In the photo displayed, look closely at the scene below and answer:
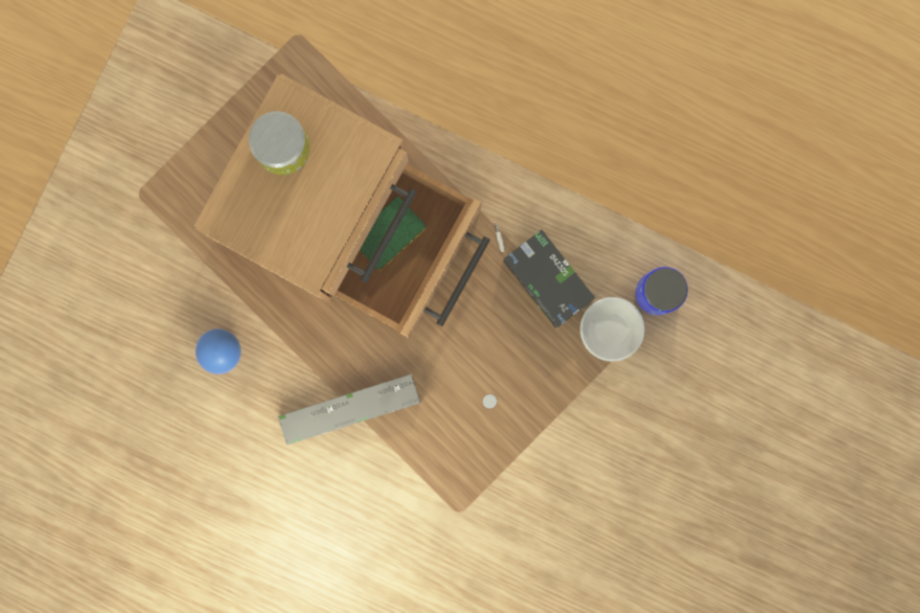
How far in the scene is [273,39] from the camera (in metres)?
3.88

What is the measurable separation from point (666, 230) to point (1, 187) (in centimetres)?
118.7

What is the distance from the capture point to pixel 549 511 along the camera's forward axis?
3199 mm

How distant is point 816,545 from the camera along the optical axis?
3198mm

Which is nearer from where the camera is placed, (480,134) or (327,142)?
(327,142)

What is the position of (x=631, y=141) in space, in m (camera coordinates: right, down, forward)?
(0.305, -0.295, 3.873)

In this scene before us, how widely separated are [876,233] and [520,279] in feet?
3.23

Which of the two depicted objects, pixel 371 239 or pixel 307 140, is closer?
pixel 307 140

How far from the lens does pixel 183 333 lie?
126.29 inches

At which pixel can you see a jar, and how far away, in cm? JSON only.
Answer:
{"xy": [661, 291], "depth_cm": 306.6}

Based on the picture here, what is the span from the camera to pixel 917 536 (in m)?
3.20

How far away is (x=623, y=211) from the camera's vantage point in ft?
12.69

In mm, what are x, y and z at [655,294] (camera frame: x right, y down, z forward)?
(275, -17, 3066)

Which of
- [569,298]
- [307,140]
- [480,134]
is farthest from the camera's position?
[480,134]

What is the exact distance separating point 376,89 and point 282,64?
66.4cm

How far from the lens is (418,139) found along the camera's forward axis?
3218 mm

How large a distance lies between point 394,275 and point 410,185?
135mm

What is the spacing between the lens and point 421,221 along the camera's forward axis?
3.16 m
